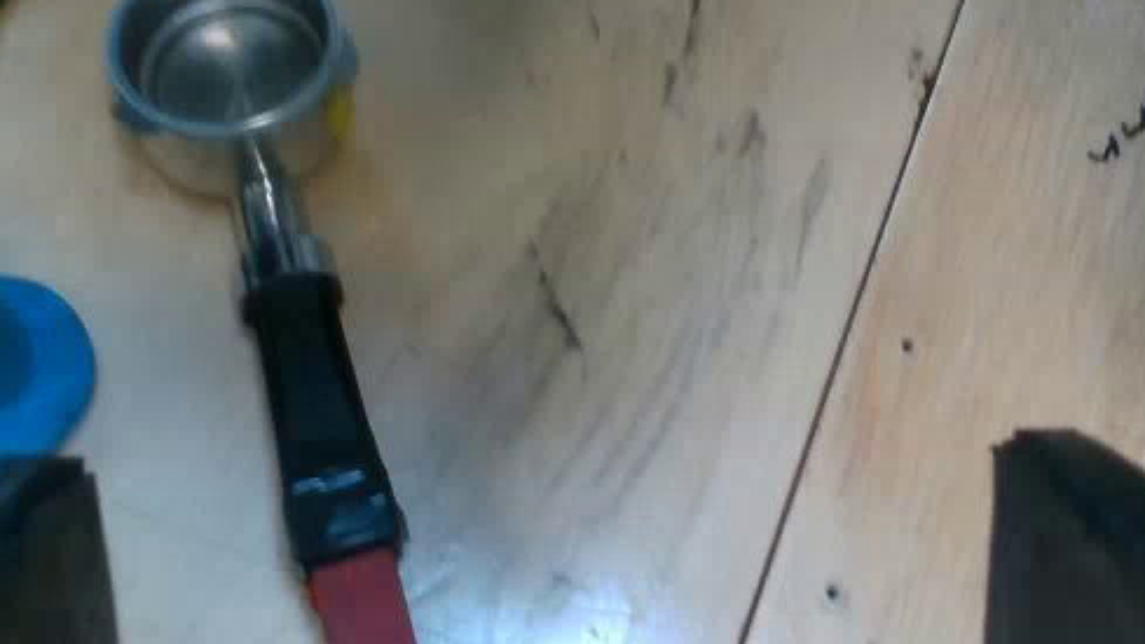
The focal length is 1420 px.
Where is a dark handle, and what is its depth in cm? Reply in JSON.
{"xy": [343, 511], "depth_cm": 32.4}
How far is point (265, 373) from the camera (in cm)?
34.6
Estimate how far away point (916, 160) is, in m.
0.406
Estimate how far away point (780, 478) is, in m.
0.365
